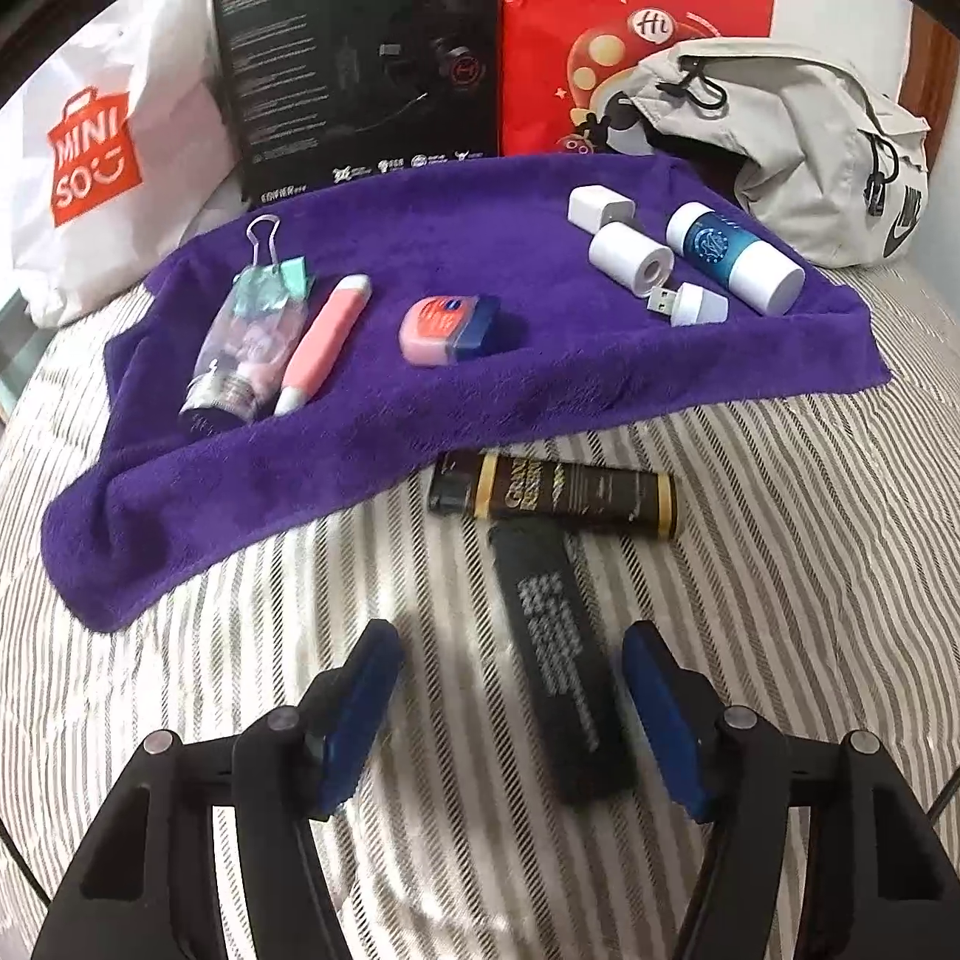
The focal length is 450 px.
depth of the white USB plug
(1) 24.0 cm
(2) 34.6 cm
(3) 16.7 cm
(3) 16.7 cm
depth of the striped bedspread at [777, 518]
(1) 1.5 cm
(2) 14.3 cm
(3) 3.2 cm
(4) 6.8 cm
(2) 14.3 cm
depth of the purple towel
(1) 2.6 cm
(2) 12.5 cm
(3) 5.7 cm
(2) 12.5 cm
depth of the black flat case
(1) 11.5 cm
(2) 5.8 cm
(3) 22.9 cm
(1) 11.5 cm
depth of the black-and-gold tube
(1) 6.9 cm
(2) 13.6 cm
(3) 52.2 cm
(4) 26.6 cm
(2) 13.6 cm
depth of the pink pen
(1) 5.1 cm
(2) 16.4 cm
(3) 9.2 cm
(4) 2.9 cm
(2) 16.4 cm
